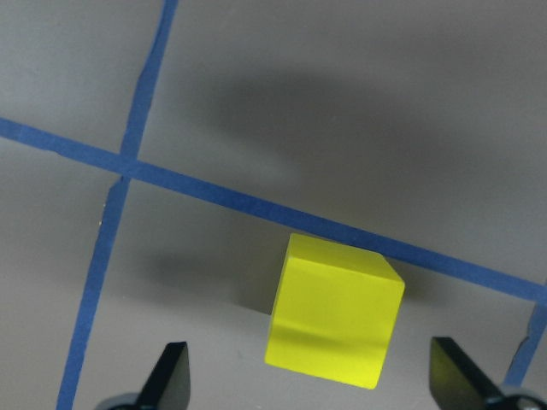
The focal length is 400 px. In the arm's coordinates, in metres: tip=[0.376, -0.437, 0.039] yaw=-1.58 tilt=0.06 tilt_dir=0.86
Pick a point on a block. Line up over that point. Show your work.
Block: at (332, 312)
Spot straight below the gripper: (306, 348)
Error right in the image: about 0.010 m
Error up in the image: about 0.017 m
Image right, in the arm's axes = (cos(yaw), sin(yaw)) = (cos(-1.58), sin(-1.58)) = (-0.009, -1.000)
Image up, in the arm's axes = (-sin(yaw), cos(yaw)) = (1.000, -0.009)
Move = error right * image right + error up * image up = 0.010 * (-0.009, -1.000) + 0.017 * (1.000, -0.009) = (0.017, -0.010) m
Goal = tip + move = (0.376, -0.437) + (0.017, -0.010) = (0.393, -0.447) m
Length of the move = sqrt(0.017^2 + (-0.010)^2) = 0.01972 m
Already lined up (within 0.02 m)? 0.01972 < 0.02, so yes
